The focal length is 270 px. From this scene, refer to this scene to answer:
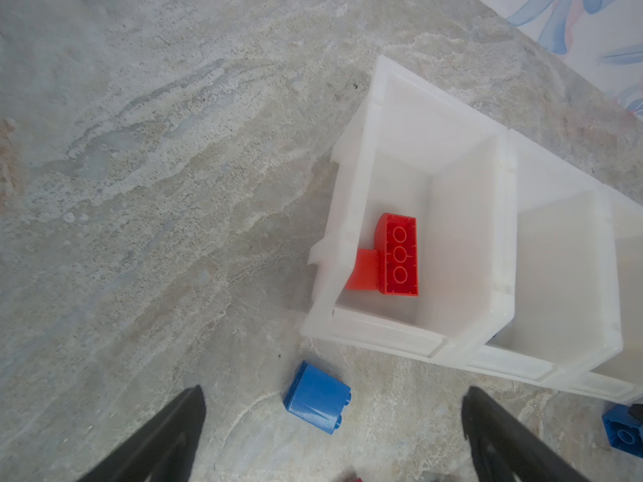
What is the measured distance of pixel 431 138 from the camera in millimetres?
227

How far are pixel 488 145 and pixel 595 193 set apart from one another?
12.3 centimetres

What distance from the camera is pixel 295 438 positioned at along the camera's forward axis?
193 mm

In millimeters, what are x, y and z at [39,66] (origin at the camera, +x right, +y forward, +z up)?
(-187, 191, 109)

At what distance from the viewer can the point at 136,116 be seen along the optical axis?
203 mm

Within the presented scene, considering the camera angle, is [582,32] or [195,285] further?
[582,32]

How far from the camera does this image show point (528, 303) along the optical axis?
265 mm

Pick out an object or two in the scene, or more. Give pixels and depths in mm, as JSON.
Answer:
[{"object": "blue brick", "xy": [315, 395], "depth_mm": 188}]

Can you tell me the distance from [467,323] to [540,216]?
0.580 feet

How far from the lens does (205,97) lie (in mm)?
221

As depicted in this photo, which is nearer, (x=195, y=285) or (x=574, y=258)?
(x=195, y=285)

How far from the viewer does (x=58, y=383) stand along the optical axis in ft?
0.533

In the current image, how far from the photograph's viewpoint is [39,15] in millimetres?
196

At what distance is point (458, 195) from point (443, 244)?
0.136 ft

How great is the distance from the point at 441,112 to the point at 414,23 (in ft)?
0.623

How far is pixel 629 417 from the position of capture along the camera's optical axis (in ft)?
0.927

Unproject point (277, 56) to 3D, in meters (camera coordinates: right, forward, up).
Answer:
(-0.039, 0.249, 0.157)

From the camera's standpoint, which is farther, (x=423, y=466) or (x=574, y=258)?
(x=574, y=258)
